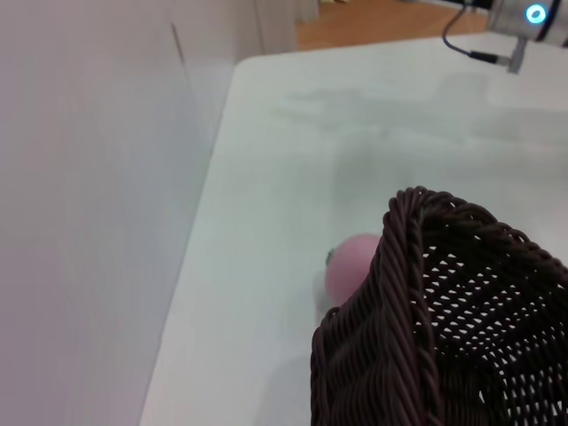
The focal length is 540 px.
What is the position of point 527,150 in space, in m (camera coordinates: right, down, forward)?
(0.243, -0.063, 0.533)

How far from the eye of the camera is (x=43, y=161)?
29.9 centimetres

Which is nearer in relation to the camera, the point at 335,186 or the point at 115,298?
the point at 115,298

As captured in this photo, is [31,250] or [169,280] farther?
[169,280]

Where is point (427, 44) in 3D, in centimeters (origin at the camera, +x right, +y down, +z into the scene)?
(18.9, -21.6, 69.1)

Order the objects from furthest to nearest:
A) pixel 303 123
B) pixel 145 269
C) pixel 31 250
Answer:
pixel 303 123 → pixel 145 269 → pixel 31 250

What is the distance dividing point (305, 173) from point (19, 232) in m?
0.331

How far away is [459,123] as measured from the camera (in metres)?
0.577

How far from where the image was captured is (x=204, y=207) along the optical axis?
55.0 centimetres

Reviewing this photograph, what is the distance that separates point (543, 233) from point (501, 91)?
8.17 inches

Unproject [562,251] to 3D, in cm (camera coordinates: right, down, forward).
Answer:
(23.2, 3.0, 44.6)

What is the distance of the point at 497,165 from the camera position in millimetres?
525

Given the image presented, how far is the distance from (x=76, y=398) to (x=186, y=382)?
0.110 meters

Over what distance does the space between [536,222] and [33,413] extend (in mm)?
409

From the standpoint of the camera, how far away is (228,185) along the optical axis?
0.566 metres

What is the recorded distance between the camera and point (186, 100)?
53.9 centimetres

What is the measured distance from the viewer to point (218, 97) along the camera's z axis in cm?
65.3

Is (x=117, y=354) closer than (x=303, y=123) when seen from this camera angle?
Yes

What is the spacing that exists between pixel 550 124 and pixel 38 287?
1.635 ft

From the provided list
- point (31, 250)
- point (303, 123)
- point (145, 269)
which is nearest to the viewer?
point (31, 250)

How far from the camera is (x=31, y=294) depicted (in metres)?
0.283

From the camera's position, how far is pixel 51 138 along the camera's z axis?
0.307 meters

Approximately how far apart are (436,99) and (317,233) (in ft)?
0.759
